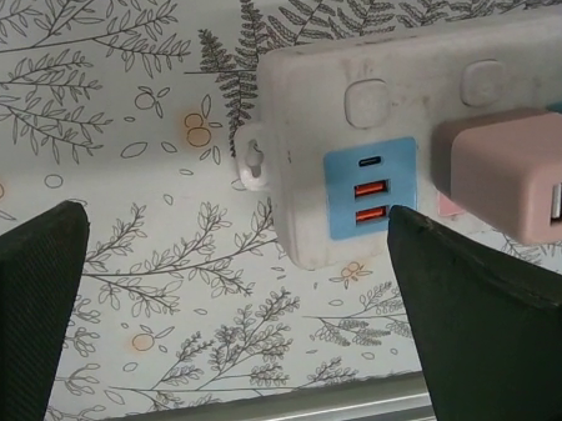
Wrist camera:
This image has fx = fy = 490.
Input: Relative to my fingertips, how far to the side is the power strip at pixel 423,76? A rough figure will do.
Output: 62 mm right to line up with the power strip at pixel 423,76.
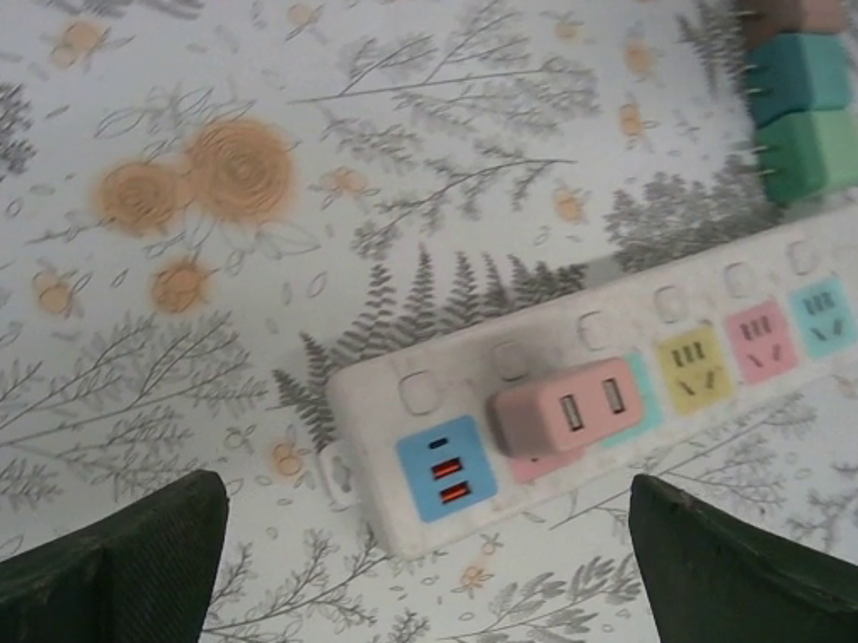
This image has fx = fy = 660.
Input: Relative to my fingertips, how far to the side is the pink cube-shaped plug at pixel 568,407? A rough figure will do.
Output: 49 mm right to line up with the pink cube-shaped plug at pixel 568,407.
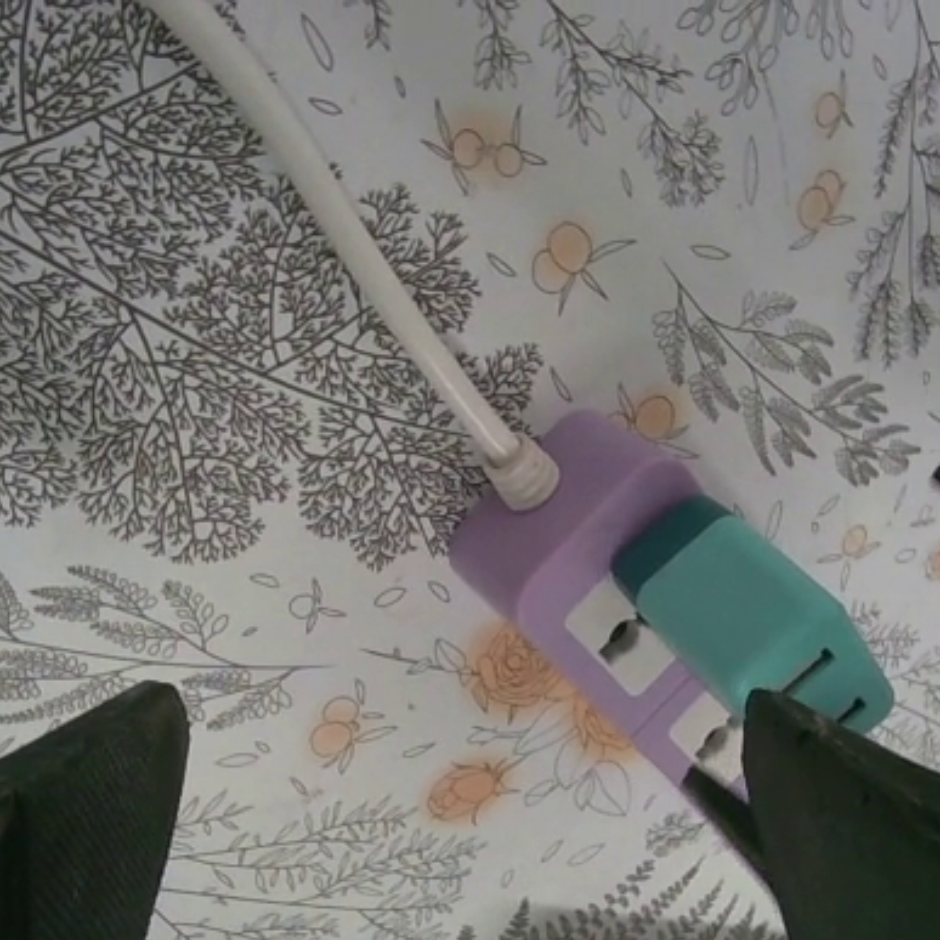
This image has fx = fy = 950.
Input: Relative to my fingertips, how far to the side is the purple plastic socket strip at pixel 535,547? A rough figure will do.
Output: 15 mm right to line up with the purple plastic socket strip at pixel 535,547.
